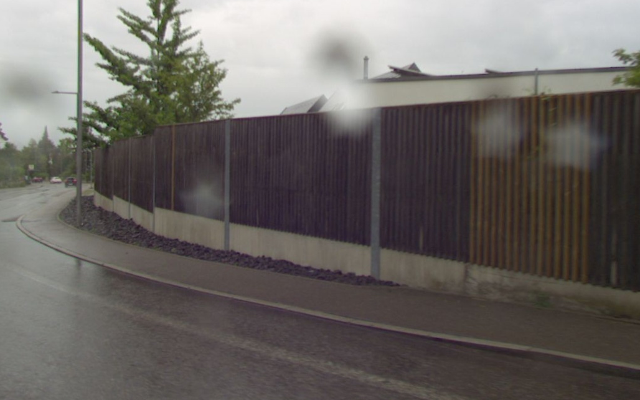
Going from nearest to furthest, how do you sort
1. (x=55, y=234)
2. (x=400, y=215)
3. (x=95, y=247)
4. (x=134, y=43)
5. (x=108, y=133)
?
(x=400, y=215)
(x=95, y=247)
(x=55, y=234)
(x=108, y=133)
(x=134, y=43)

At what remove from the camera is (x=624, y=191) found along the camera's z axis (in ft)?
21.6

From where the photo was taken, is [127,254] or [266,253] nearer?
[266,253]

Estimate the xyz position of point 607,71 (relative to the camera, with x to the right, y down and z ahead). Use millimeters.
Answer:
(7377, -3238, 16517)

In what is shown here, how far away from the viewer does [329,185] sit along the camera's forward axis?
9.78m

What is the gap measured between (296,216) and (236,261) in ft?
5.26

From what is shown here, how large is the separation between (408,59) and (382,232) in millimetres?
10493

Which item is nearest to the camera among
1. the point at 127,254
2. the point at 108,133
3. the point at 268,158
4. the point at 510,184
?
the point at 510,184

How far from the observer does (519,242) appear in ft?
24.4

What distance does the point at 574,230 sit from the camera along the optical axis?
7.00 m

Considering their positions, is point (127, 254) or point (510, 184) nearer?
point (510, 184)

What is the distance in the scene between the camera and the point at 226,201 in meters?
12.0

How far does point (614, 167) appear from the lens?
6.63 metres

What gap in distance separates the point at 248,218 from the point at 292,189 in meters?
1.46

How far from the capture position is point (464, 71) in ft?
58.6

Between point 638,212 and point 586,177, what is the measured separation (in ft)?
2.07

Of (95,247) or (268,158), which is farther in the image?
(95,247)

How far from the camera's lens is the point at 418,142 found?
27.8ft

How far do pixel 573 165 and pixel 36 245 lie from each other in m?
13.5

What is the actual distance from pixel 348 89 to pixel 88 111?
9642 mm

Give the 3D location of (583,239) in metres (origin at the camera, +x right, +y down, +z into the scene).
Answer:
(2.78, 0.39, 6.93)

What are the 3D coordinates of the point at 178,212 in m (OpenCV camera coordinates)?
(-3.22, 0.27, 13.94)

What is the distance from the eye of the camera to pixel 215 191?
40.6 ft
